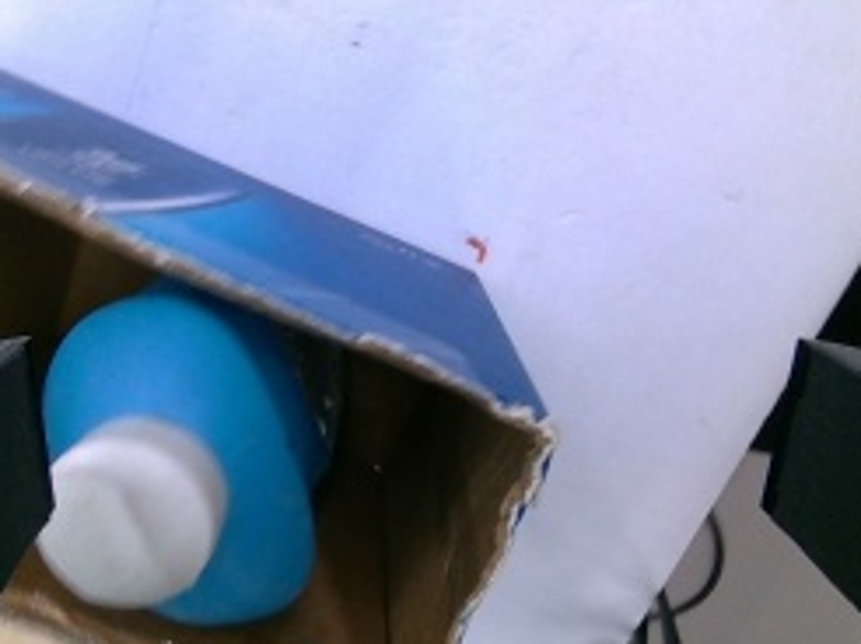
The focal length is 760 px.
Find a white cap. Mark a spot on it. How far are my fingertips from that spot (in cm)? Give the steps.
Where the fingertips would meet: at (404, 400), depth ≈ 11.4 cm
White cap: at (131, 533), depth ≈ 13.6 cm
Ahead = object depth − fingertip depth = 13.6 − 11.4 = 2.2 cm
Right of the fingertips ≈ -4.7 cm
Down from the fingertips ≈ 2.5 cm
Straight-line distance = √(ahead² + right² + down²) = √(2.2² + (-4.7)² + 2.5²) = 5.8 cm
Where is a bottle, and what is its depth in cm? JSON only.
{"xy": [187, 446], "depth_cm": 14.2}
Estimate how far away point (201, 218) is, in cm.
18.8
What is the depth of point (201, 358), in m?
0.155
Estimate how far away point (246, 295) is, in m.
0.149
